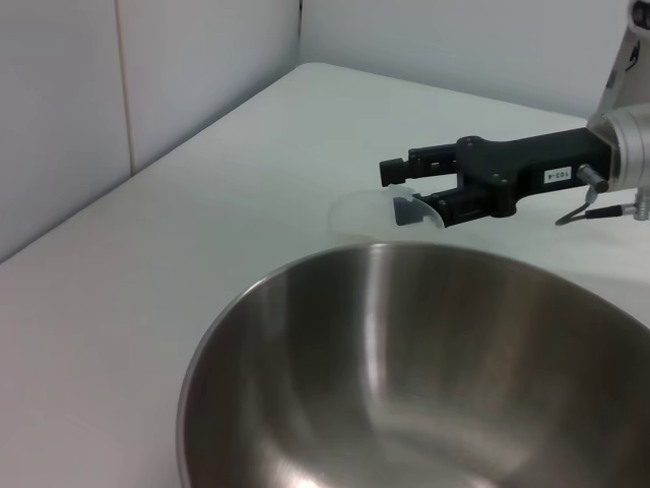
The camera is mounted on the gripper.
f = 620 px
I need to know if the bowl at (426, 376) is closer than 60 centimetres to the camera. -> yes
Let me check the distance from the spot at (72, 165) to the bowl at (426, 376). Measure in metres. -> Around 0.303 metres.
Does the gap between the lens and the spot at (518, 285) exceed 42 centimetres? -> no
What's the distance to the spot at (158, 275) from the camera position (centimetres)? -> Maybe 42.9 centimetres.
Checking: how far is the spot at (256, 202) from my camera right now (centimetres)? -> The camera is 51.5 centimetres from the spot at (256, 202).
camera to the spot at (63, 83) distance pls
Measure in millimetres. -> Its depth is about 433 millimetres.
